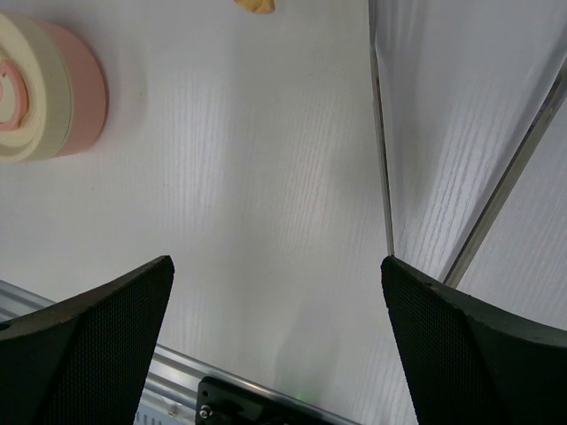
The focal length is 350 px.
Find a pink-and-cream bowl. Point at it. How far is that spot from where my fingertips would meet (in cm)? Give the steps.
Where the fingertips would meet: at (274, 262), depth ~ 14.9 cm
Pink-and-cream bowl: at (51, 80), depth ~ 25.8 cm
Forward = object depth - fingertip depth = 25.8 - 14.9 = 10.9 cm
Right of the fingertips ~ -17.0 cm
Down from the fingertips ~ -12.2 cm
Straight-line distance = sqrt(forward**2 + right**2 + down**2) = sqrt(10.9**2 + (-17.0)**2 + (-12.2)**2) = 23.6 cm
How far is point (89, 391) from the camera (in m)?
0.088
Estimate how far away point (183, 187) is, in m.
0.309
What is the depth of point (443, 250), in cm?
24.9
